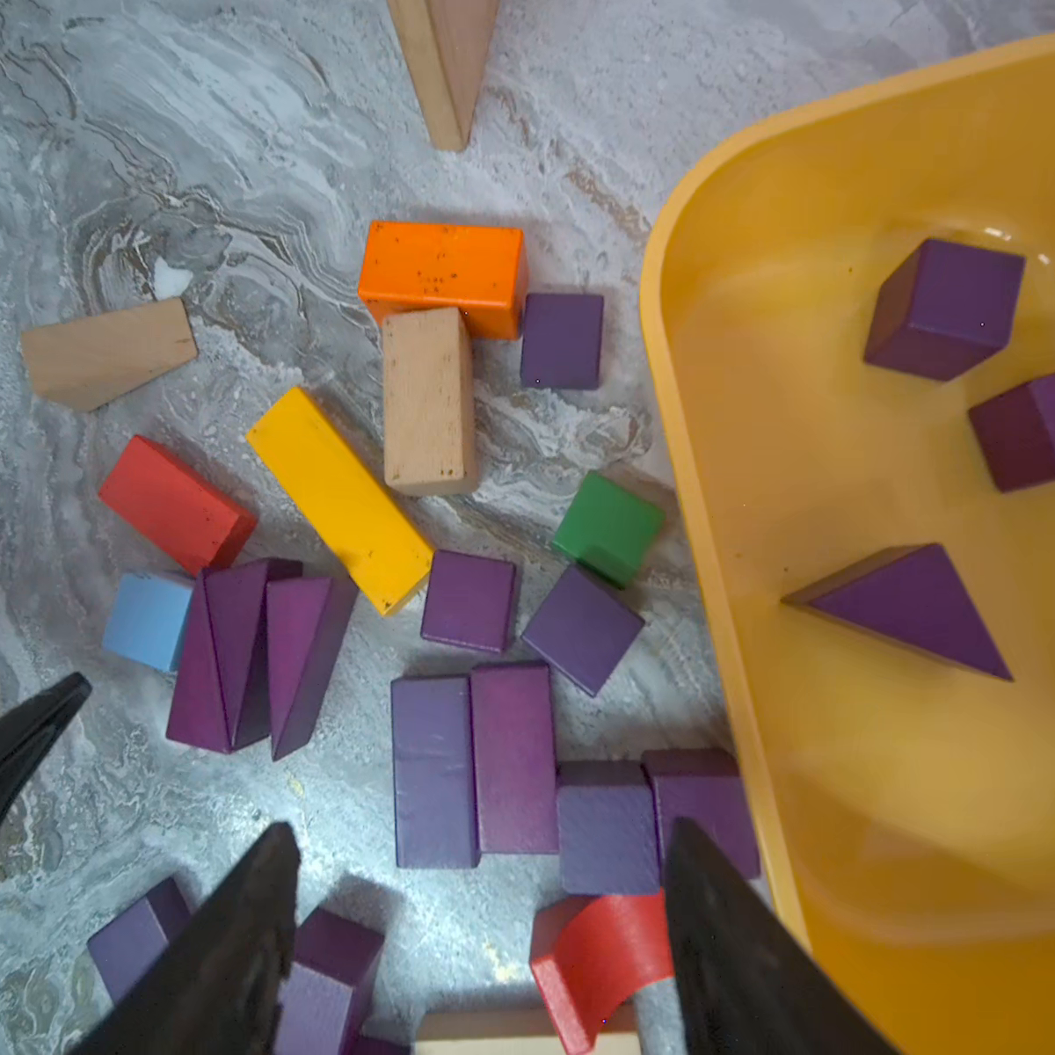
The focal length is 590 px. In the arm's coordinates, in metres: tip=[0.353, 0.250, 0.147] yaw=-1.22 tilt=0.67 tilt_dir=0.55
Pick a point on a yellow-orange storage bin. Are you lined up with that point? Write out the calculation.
Yellow-orange storage bin: pixel (1042, 847)
Spot straight below the gripper: (524, 739)
Error right in the picture ≈ 0.161 m
Error up in the picture ≈ -0.028 m
Picture right, in the arm's axes = (cos(yaw), sin(yaw)) = (cos(-1.22), sin(-1.22)) = (0.344, -0.939)
Picture up, in the arm's axes = (-sin(yaw), cos(yaw)) = (0.939, 0.344)
Move = error right × picture right + error up × picture up = 0.161 × (0.344, -0.939) + (-0.028) × (0.939, 0.344) = (0.029, -0.161) m
New position = tip + move = (0.353, 0.250) + (0.029, -0.161) = (0.382, 0.089) m
Distance to move = √(0.029² + (-0.161)²) = 0.164 m
Lined up (within 0.02 m)? 0.164 ≥ 0.02, so no
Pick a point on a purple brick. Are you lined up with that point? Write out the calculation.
Purple brick: pixel (585, 628)
Spot straight below the gripper: (524, 739)
Error right in the picture ≈ 0.021 m
Error up in the picture ≈ 0.035 m
Picture right, in the arm's axes = (cos(yaw), sin(yaw)) = (cos(-1.22), sin(-1.22)) = (0.344, -0.939)
Picture up, in the arm's axes = (-sin(yaw), cos(yaw)) = (0.939, 0.344)
Move = error right × picture right + error up × picture up = 0.021 × (0.344, -0.939) + 0.035 × (0.939, 0.344) = (0.040, -0.008) m
New position = tip + move = (0.353, 0.250) + (0.040, -0.008) = (0.393, 0.242) m
Distance to move = √(0.040² + (-0.008)²) = 0.041 m
Lined up (within 0.02 m)? 0.041 ≥ 0.02, so no
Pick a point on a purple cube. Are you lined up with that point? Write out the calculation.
Purple cube: pixel (942, 323)
Spot straight below the gripper: (524, 739)
Error right in the picture ≈ 0.132 m
Error up in the picture ≈ 0.121 m
Picture right, in the arm's axes = (cos(yaw), sin(yaw)) = (cos(-1.22), sin(-1.22)) = (0.344, -0.939)
Picture up, in the arm's axes = (-sin(yaw), cos(yaw)) = (0.939, 0.344)
Move = error right × picture right + error up × picture up = 0.132 × (0.344, -0.939) + 0.121 × (0.939, 0.344) = (0.159, -0.082) m
New position = tip + move = (0.353, 0.250) + (0.159, -0.082) = (0.512, 0.168) m
Distance to move = √(0.159² + (-0.082)²) = 0.179 m
Lined up (within 0.02 m)? 0.179 ≥ 0.02, so no
